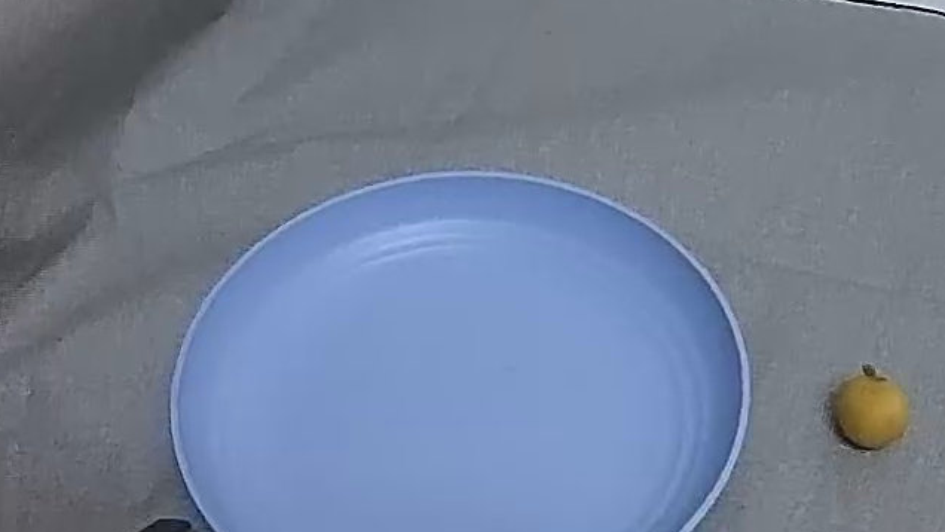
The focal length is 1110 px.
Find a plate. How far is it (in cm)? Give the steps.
Pixel: (291, 470)
Opposite edges: (170, 402), (751, 402)
Size in pixels = 751 - 170 = 581 px
True size ≈ 19.9 cm
Depth = focal length * true size / size in pixels = 1110 * 19.9 / 581 = 38.0 cm
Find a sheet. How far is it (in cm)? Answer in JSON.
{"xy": [886, 173], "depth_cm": 48.2}
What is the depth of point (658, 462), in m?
0.370
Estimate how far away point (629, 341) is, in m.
0.407
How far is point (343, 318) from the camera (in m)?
0.415
